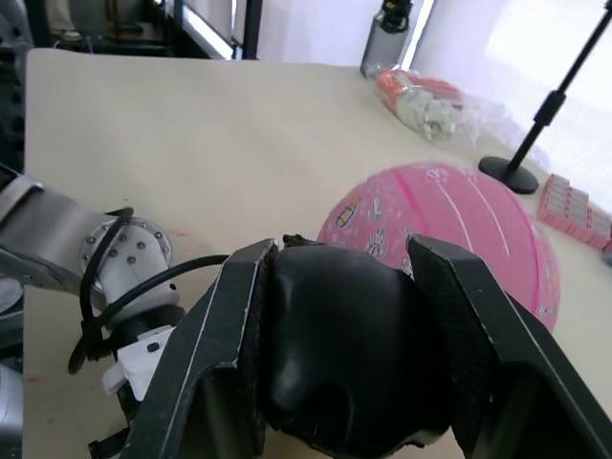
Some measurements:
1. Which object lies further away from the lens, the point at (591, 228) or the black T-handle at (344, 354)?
the point at (591, 228)
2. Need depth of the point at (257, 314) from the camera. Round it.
7 cm
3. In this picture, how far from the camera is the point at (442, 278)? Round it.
7 cm
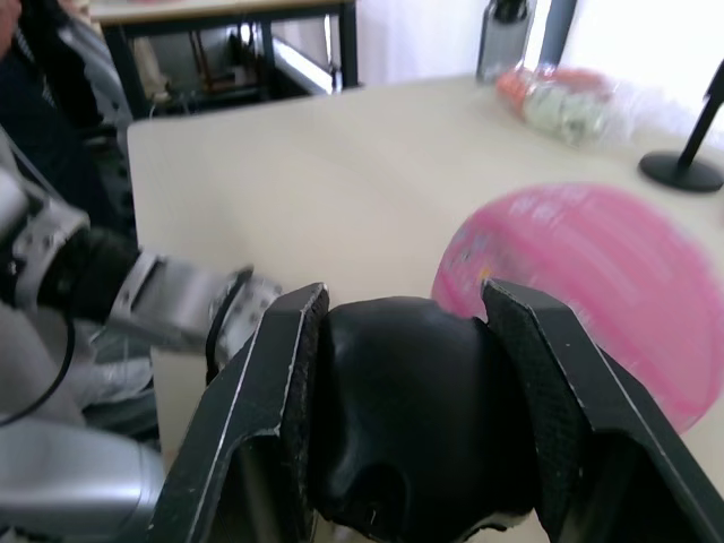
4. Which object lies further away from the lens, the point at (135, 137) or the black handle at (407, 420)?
the point at (135, 137)
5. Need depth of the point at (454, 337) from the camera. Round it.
8 cm
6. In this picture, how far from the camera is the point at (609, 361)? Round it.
6 cm
